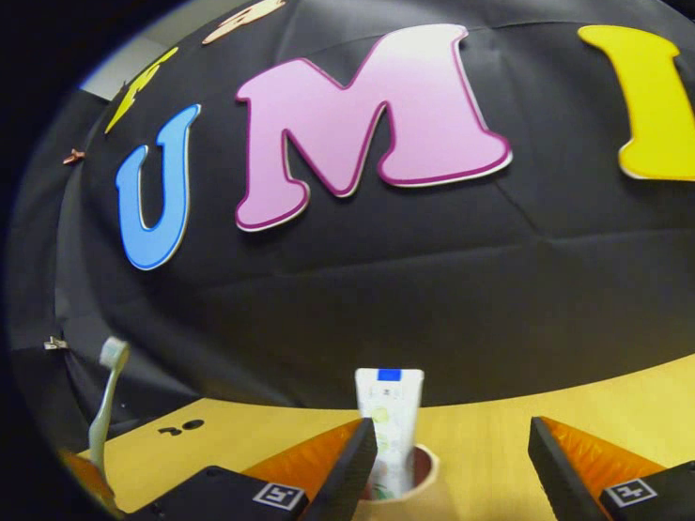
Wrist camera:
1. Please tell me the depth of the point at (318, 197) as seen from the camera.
374 millimetres.
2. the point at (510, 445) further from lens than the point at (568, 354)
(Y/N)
N.
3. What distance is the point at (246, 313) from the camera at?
461 millimetres.
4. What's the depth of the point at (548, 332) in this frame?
298 millimetres.
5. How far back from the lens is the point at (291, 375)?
469 millimetres.
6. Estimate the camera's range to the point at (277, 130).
380 millimetres.
